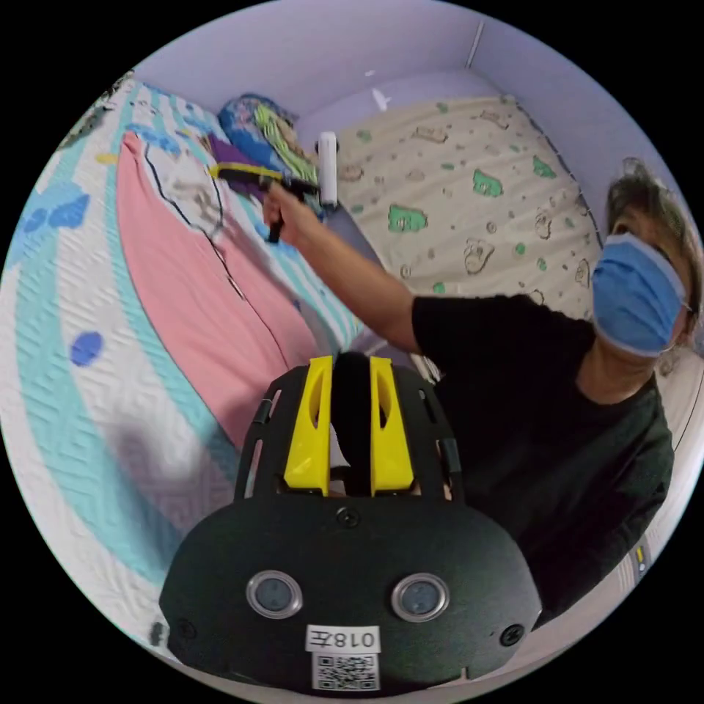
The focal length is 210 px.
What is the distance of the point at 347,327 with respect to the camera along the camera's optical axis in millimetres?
941

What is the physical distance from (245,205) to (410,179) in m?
1.341

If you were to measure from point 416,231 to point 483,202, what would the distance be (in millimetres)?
671

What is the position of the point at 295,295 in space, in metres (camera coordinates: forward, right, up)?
(0.591, -0.180, 0.190)

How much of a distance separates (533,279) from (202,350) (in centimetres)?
225.6

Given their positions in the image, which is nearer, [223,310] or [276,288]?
[223,310]

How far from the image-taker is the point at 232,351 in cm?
27.7

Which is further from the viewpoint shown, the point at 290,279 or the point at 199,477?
the point at 290,279

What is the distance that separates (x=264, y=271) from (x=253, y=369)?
32.3 cm

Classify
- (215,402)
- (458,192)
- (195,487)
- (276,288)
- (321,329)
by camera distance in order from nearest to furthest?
(195,487), (215,402), (276,288), (321,329), (458,192)

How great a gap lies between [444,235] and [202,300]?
1693 mm

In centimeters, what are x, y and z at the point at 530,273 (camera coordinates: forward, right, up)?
(134.8, 157.4, 75.3)

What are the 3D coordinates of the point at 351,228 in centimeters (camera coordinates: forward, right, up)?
(150.1, -2.5, 106.4)

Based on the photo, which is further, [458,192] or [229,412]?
[458,192]

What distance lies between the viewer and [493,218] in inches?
48.52

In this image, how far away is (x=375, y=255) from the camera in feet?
4.996

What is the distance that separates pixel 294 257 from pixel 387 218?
0.998m

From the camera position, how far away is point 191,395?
0.195 metres

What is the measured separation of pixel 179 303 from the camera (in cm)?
22.6

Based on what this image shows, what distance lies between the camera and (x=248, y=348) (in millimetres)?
308

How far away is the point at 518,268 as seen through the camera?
135.4cm

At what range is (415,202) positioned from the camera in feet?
4.218

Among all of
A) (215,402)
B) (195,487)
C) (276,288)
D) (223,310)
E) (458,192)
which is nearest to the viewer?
(195,487)
